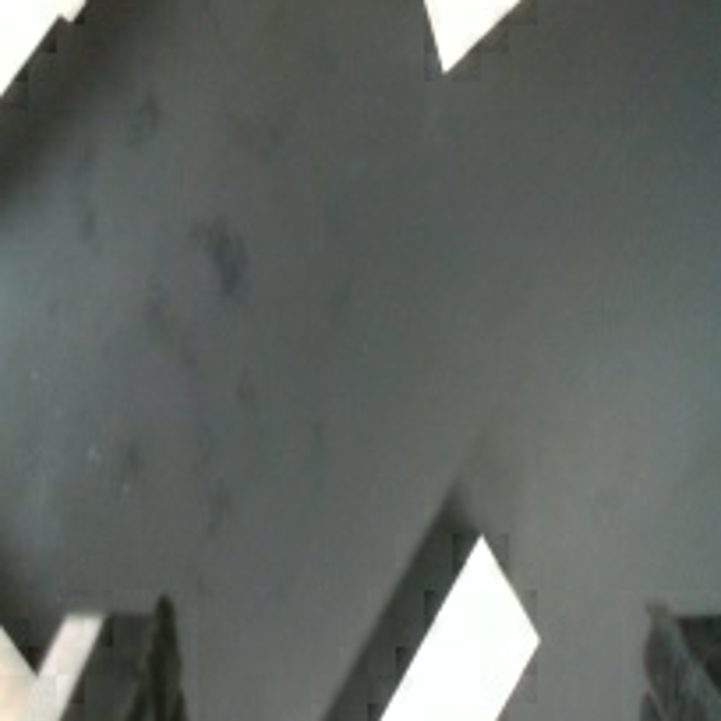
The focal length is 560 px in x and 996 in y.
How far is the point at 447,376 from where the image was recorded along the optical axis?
0.775 ft

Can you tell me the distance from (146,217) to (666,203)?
0.708ft

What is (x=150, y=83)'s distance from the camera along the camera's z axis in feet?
0.723

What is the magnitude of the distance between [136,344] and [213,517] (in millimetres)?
50

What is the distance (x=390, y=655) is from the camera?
24.4 centimetres

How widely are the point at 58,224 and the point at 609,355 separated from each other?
0.229 m

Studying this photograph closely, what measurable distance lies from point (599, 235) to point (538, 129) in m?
0.037

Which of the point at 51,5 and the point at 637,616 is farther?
the point at 637,616

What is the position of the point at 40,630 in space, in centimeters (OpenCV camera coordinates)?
(-13.2, 6.3, 23.4)

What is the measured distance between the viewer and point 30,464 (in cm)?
22.9

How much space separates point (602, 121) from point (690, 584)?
0.125 meters

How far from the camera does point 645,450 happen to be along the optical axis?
0.245 m

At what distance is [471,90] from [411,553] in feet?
0.370

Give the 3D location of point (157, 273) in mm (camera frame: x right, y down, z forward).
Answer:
(-81, -20, 226)

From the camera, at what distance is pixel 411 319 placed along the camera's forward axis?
234mm

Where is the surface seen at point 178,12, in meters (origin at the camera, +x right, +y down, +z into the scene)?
(-0.071, -0.076, 0.219)

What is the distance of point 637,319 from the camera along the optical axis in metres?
0.240

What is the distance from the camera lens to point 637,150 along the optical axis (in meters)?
0.234

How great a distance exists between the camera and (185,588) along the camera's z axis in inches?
9.30
